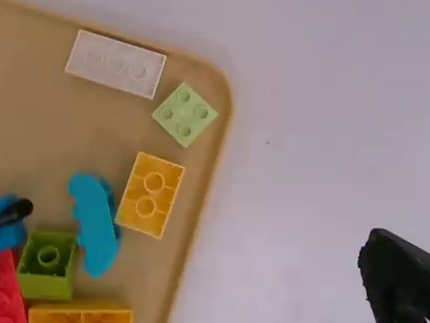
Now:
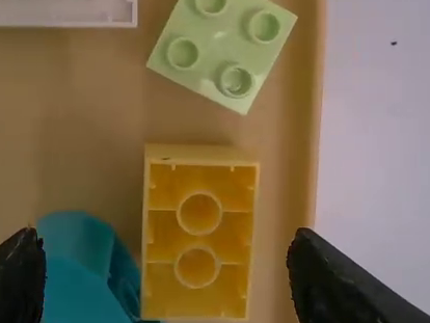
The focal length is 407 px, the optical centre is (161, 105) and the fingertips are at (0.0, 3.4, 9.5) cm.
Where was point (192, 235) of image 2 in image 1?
[148, 191]
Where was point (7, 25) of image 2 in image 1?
[100, 82]
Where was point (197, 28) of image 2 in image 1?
[175, 105]
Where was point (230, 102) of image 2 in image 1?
[180, 140]
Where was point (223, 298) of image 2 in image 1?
[153, 226]
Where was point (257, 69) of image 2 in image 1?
[195, 128]
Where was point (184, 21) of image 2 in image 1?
[171, 101]
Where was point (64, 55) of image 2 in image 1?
[118, 102]
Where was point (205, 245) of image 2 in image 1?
[152, 199]
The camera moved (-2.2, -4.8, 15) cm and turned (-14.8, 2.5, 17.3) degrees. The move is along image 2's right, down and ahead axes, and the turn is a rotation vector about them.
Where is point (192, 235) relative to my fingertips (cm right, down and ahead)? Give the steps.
Same point in image 1: (148, 191)
Lens distortion: small
With the camera's turn undone = (148, 191) rotated by (14.8, -2.5, -17.3) degrees = (141, 89)
Disparity in y = 89 - 235 = -146 px
Pixels from centre = 89 - 105 = -16 px
Depth = (focal length × move down - pixels from centre × move ahead) / disparity = (407 × (-4.8) - (-16) × 15) / (-146) = (-1953.6 - (-240)) / (-146) = -1713.6 / (-146) = 11.7 cm
Right of the camera = (x - centre x) × depth / focal length = (192 - 161) × 11.7 / 407 = 0.9 cm
Down from the camera = (y - centre y) × depth / focal length = (235 - 105) × 11.7 / 407 = 3.7 cm
From the fingertips = (right, down, depth) - fingertips = (0.9, 3.7, 11.7) - (0.0, 3.4, 9.5) = (0.9, 0.3, 2.2) cm
Between the fingers? no
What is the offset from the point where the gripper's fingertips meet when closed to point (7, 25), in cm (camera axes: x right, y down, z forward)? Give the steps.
Same point in image 1: (100, 82)
Lens distortion: small
With the camera's turn undone = (100, 82) rotated by (14.8, -2.5, -17.3) degrees = (58, -3)
Disparity in x = 58 - 7 = 51 px
Pixels from centre = 58 - 161 = -103 px
Depth = (focal length × move right - pixels from centre × move ahead) / disparity = (407 × (-2.2) - (-103) × 15) / 51 = (-895.4 - (-1545)) / 51 = 649.6 / 51 = 12.7 cm
Right of the camera = (x - centre x) × depth / focal length = (7 - 161) × 12.7 / 407 = -4.8 cm
Down from the camera = (y - centre y) × depth / focal length = (25 - 105) × 12.7 / 407 = -2.5 cm
From the fingertips = (right, down, depth) - fingertips = (-4.8, -2.5, 12.7) - (0.0, 3.4, 9.5) = (-4.8, -5.9, 3.2) cm
Between the fingers? no
